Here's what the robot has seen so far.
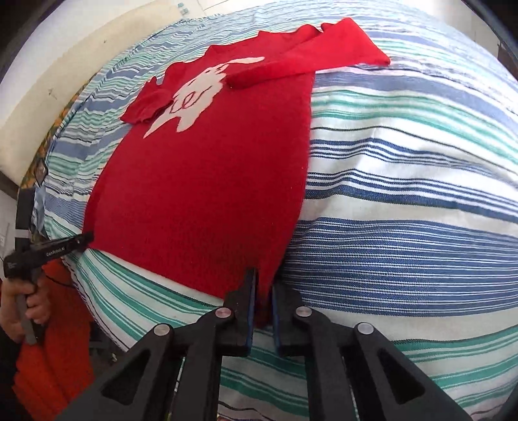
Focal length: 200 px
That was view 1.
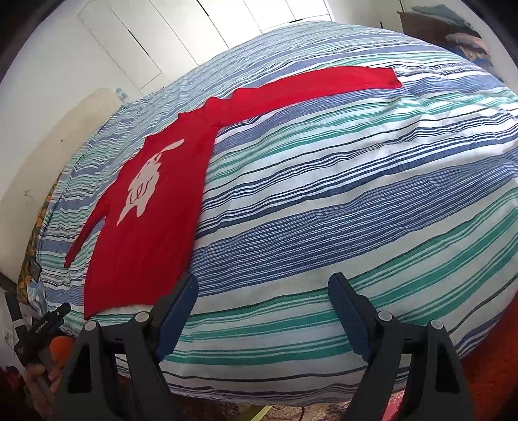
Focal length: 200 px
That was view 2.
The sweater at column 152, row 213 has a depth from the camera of 263 millimetres.
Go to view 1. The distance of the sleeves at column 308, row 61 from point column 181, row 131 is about 170 millimetres.
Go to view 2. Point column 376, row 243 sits 115 millimetres from the camera.
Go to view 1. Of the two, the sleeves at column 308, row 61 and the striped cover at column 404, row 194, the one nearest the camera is the striped cover.
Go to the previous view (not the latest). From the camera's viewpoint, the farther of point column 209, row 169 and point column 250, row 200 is point column 209, row 169.
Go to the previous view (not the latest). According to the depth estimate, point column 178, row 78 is 337 millimetres from the camera.
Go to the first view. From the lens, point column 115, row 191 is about 221 millimetres away.
